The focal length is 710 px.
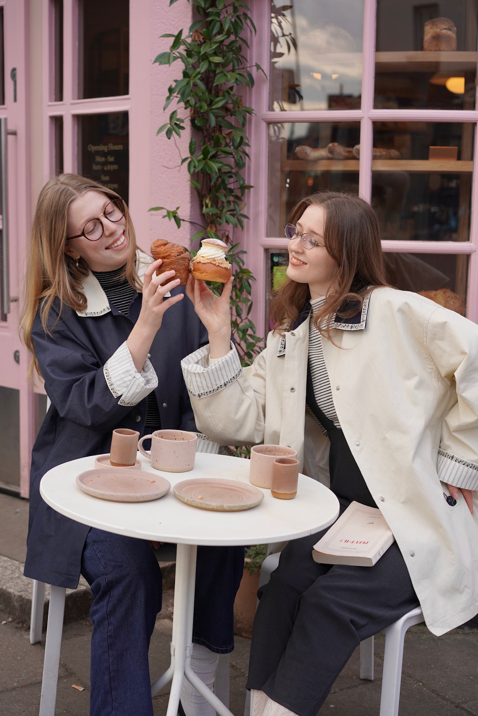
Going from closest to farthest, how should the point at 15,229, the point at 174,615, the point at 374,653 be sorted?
the point at 174,615
the point at 374,653
the point at 15,229

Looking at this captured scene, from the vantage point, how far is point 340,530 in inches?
81.2

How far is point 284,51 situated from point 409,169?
794 mm

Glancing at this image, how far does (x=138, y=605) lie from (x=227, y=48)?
235 centimetres

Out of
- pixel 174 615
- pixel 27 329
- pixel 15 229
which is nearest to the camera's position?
pixel 174 615

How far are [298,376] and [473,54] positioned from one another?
1736 millimetres

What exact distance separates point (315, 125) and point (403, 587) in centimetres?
213

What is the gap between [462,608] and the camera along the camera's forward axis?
6.66 ft

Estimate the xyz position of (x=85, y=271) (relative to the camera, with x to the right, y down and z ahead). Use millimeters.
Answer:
(-540, -306, 2502)

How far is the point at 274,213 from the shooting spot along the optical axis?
337 centimetres

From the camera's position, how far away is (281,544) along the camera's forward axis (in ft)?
7.77

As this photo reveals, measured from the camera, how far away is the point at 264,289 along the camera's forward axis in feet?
11.2

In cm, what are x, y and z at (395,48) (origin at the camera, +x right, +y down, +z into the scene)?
(68, -134, 308)

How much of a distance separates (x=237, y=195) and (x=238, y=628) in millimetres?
1911

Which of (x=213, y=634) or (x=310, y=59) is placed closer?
(x=213, y=634)

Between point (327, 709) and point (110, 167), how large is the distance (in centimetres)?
270

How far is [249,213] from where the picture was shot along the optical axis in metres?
3.37

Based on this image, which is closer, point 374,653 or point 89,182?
point 89,182

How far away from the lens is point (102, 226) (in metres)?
2.42

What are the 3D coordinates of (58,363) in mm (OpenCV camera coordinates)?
(-571, 18, 2244)

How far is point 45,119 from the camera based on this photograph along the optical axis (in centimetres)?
386

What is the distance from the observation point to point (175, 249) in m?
2.25
